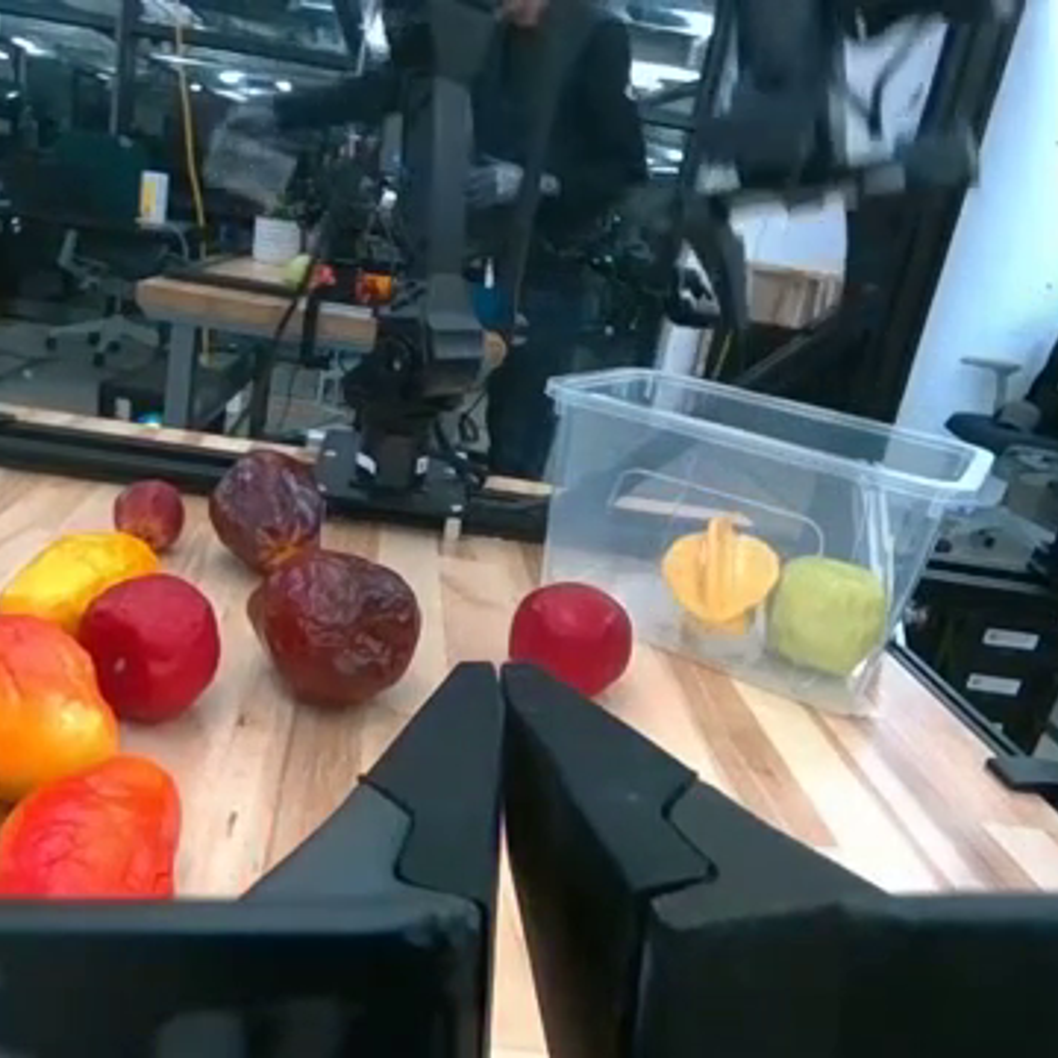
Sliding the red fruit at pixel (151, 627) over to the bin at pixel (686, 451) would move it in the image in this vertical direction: up.
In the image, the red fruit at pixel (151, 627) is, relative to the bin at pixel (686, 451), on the left.
